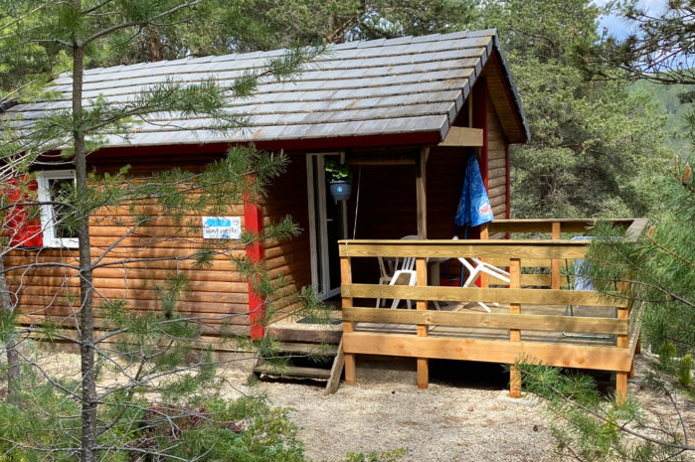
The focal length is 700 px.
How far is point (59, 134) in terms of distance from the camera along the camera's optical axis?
10.7ft

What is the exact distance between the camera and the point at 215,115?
348 centimetres

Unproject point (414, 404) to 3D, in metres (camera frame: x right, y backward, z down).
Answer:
(0.66, -6.97, 1.72)

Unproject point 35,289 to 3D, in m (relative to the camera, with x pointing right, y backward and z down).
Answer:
(-4.37, -9.71, 0.82)

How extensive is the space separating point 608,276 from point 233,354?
601 centimetres

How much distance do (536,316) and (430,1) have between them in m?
15.3

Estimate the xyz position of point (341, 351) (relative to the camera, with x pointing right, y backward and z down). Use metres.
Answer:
(-0.07, -7.68, 1.32)

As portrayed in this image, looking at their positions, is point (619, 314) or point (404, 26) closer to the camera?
point (619, 314)

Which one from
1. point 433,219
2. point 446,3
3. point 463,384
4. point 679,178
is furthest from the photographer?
point 446,3

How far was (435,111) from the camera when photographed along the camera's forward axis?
24.0ft

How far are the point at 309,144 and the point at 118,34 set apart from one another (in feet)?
13.5

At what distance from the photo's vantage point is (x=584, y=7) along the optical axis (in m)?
22.3

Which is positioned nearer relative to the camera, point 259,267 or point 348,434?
point 259,267

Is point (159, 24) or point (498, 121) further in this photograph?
point (498, 121)

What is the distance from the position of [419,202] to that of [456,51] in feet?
7.52

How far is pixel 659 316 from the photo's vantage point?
290 cm

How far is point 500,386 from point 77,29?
5883 millimetres

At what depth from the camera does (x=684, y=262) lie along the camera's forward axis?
2.52 m

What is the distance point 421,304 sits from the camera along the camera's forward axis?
7389 mm

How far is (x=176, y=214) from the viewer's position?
3.65 metres

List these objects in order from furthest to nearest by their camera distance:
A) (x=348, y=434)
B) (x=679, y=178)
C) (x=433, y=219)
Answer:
1. (x=433, y=219)
2. (x=348, y=434)
3. (x=679, y=178)

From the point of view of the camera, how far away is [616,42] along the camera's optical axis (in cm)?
893

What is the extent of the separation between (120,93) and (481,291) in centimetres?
604
